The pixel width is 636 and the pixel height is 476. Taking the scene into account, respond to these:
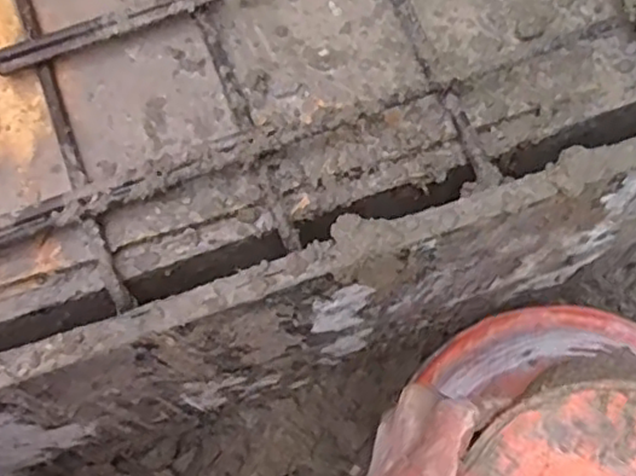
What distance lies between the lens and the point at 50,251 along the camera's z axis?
467 millimetres

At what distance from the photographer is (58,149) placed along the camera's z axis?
494mm

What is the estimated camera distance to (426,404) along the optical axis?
378 millimetres

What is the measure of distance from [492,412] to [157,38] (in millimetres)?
357

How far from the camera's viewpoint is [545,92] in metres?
0.488

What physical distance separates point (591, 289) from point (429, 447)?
328 millimetres

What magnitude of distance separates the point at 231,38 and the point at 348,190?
14.9 centimetres

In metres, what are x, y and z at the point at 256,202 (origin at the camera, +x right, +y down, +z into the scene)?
(-0.039, -0.023, 0.472)

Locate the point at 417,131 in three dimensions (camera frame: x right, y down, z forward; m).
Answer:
(0.071, -0.073, 0.481)

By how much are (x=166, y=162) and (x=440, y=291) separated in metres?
0.199

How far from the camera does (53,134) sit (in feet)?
1.638

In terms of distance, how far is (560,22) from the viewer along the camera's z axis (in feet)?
1.668

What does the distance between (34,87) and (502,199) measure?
13.44 inches

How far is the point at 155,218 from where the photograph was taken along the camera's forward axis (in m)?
0.471

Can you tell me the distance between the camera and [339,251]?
13.94 inches

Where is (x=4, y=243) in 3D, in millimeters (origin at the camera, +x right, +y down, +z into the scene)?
(-196, 5, 452)

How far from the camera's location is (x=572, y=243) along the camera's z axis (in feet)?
1.502
